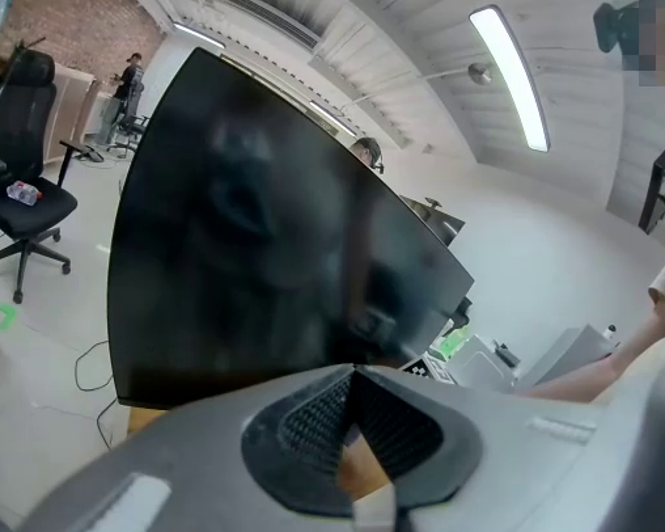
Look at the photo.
does the spot at (467, 181) sit closer to the lens than the spot at (322, 294) does

No.

The monitor at pixel (251, 254) — depth? I need it in mm.

161 millimeters.

For this photo, is the spot at (225, 209) or the spot at (375, 298) closer to the camera?

The spot at (225, 209).

Tell me if the spot at (355, 93) is beyond 1600 millimeters from the camera.

Yes.

what is distance of the spot at (212, 110) to the camera
I need it in mm.

103 millimeters.

